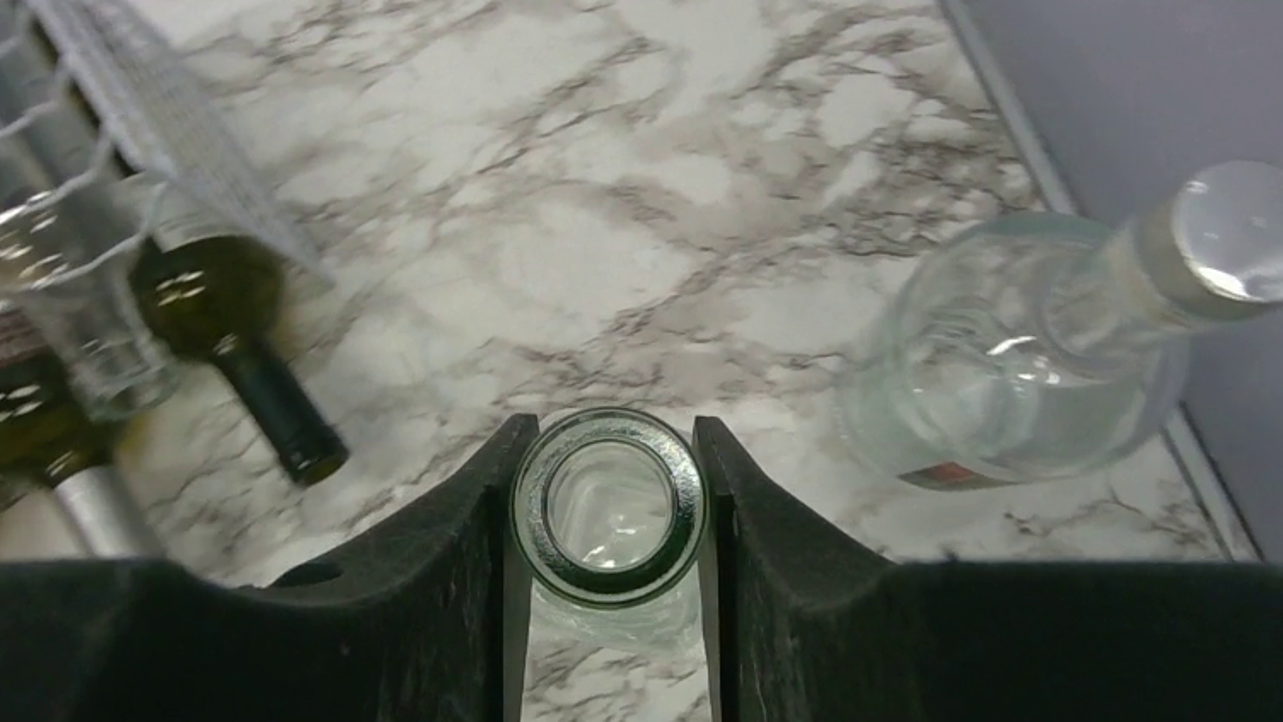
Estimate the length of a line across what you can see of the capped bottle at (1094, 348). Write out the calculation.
Actual size ≈ 8.1 cm
Opposite edges: (1060, 213), (1121, 456)
Size in pixels = sqrt((1121 - 1060)^2 + (456 - 213)^2) = 251 px
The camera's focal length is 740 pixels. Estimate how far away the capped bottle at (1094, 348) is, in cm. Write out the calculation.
Depth = focal length * actual size / size in pixels = 740 * 8.1 / 251 = 23.9 cm
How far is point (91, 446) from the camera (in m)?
0.343
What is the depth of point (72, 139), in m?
0.327
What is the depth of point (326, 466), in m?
0.342
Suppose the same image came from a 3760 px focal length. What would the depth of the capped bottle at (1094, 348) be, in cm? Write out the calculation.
Depth = focal length * actual size / size in pixels = 3760 * 8.1 / 251 = 121.3 cm
